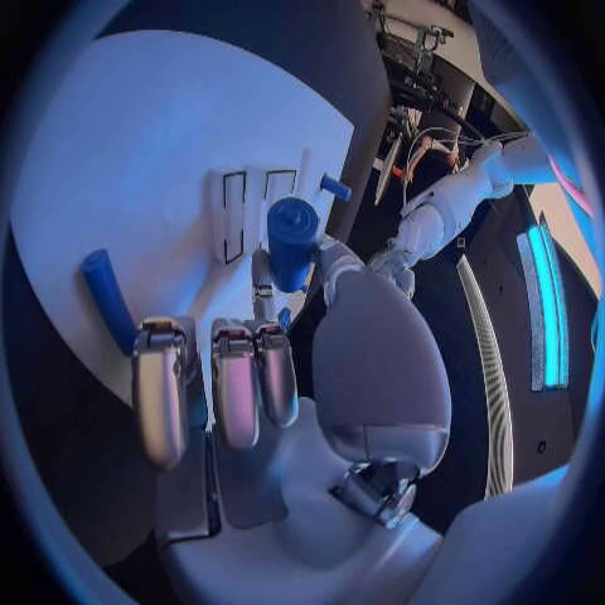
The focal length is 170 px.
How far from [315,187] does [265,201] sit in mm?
121

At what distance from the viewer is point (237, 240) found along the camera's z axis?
122 millimetres

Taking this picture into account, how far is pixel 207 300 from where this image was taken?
13.5cm

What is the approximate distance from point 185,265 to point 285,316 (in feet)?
0.789

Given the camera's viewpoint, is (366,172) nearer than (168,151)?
No

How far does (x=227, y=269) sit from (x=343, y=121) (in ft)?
0.772

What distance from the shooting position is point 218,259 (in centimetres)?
12.6

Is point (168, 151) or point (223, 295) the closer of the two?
point (168, 151)

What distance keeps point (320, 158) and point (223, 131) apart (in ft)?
0.492

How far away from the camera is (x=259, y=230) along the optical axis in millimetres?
136

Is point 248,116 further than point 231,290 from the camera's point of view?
No

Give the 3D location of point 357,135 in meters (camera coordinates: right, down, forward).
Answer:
(0.119, -0.271, 0.268)

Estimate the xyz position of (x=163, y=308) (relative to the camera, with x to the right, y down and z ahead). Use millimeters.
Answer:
(-94, 3, 96)

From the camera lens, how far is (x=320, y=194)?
23.6cm

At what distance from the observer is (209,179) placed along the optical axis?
0.289 ft

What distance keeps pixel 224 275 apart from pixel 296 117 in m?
0.135

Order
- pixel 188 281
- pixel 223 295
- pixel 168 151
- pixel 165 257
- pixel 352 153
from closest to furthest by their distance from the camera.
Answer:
pixel 168 151
pixel 165 257
pixel 188 281
pixel 223 295
pixel 352 153

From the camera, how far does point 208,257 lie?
0.386ft

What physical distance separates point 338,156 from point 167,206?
255 millimetres

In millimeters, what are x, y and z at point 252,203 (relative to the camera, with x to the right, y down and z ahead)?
(-33, -58, 114)

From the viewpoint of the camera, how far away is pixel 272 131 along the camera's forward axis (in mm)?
109

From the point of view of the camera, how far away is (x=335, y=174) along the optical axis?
255 mm

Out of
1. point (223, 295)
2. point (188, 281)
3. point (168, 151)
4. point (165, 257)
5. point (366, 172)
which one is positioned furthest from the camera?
point (366, 172)
